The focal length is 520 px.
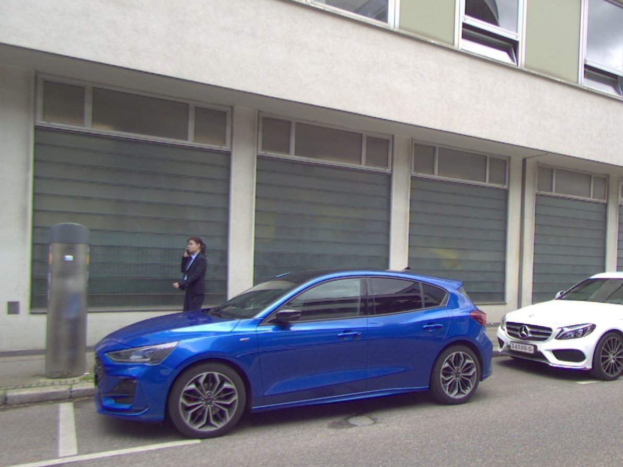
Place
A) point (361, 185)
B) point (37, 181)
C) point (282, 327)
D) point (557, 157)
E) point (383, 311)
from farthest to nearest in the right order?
point (557, 157) > point (361, 185) > point (37, 181) > point (383, 311) > point (282, 327)

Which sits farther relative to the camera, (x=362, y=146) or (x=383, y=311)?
(x=362, y=146)

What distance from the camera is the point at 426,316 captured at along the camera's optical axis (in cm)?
541

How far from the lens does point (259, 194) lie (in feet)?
31.1

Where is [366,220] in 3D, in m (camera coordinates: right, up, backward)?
(1.16, 0.24, -10.52)

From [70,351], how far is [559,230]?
1146 centimetres

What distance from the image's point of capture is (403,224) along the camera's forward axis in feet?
35.2

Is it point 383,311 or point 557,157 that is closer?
point 383,311

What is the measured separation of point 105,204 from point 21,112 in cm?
163

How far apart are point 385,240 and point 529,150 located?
4.18 metres

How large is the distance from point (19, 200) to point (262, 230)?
12.2 ft

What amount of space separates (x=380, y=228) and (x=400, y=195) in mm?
799

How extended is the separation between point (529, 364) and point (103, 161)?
725cm

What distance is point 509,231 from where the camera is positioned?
39.6ft

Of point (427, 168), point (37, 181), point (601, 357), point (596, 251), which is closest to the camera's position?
point (601, 357)

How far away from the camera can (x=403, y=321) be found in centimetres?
532

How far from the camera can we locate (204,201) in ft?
29.7

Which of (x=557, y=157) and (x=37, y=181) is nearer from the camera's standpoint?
(x=37, y=181)

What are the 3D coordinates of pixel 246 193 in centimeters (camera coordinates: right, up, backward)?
(-113, 67, -928)

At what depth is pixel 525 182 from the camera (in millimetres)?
12329

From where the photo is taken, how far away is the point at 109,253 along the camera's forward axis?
8.44m

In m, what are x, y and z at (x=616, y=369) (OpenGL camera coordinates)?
(4.45, -1.90, -7.06)

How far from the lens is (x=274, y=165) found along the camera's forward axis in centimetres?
955
